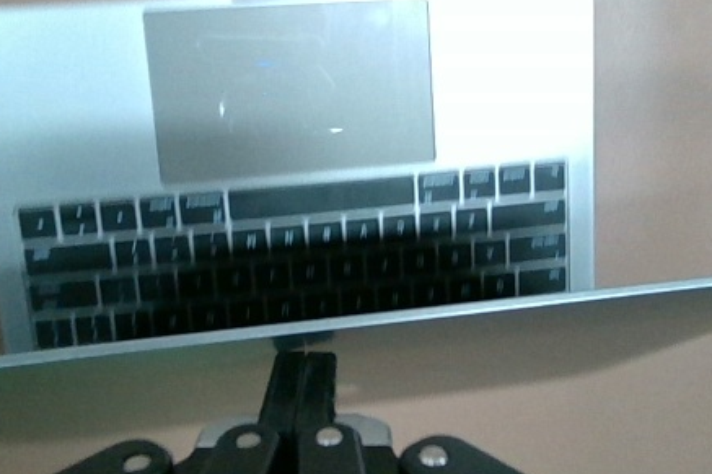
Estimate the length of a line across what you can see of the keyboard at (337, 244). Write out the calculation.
Actual size ~ 27.2 cm
Endpoints: (27, 278), (566, 220)
Size in pixels = sqrt((566 - 27)**2 + (278 - 220)**2) = 542 px
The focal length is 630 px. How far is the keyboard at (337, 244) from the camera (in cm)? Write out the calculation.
Distance from the camera = focal length * actual size / size in pixels = 630 * 27.2 / 542 = 31.6 cm
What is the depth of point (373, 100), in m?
0.309
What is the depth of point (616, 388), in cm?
35.5
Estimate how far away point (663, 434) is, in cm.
36.3
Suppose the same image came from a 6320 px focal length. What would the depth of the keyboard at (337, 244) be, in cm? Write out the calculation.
Distance from the camera = focal length * actual size / size in pixels = 6320 * 27.2 / 542 = 317.2 cm
